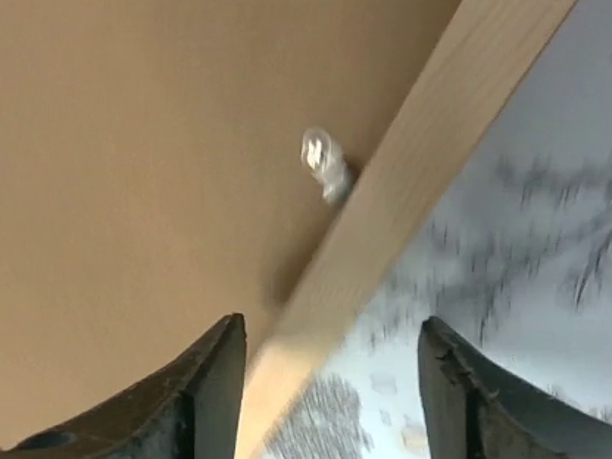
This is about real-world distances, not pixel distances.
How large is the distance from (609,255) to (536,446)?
0.068 metres

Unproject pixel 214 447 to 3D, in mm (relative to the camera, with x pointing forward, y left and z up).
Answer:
(105, 17, -40)

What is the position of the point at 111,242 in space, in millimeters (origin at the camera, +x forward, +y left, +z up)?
(196, 65, -4)

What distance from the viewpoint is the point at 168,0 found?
0.144 metres

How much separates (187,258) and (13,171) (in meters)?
0.073

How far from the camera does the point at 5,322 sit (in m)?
0.260

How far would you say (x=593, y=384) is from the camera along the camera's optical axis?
5.24 inches

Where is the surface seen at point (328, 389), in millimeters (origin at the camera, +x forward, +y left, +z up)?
(179, -7, -50)

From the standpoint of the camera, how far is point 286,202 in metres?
0.154

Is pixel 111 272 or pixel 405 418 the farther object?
pixel 111 272

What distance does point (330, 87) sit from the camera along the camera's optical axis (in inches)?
5.22

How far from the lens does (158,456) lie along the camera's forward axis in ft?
0.243

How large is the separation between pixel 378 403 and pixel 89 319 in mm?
121

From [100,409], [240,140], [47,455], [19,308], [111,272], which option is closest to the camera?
[47,455]

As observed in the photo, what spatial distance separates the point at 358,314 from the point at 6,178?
0.137 m

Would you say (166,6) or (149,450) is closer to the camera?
(149,450)

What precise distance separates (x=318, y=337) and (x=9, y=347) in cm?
17.9

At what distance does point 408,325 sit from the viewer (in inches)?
6.01

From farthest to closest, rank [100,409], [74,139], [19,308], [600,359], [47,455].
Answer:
[19,308]
[74,139]
[600,359]
[100,409]
[47,455]

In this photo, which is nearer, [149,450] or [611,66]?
[149,450]

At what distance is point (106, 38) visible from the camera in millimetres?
158

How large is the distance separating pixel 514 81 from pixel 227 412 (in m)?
0.084

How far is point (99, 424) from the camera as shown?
0.082 meters
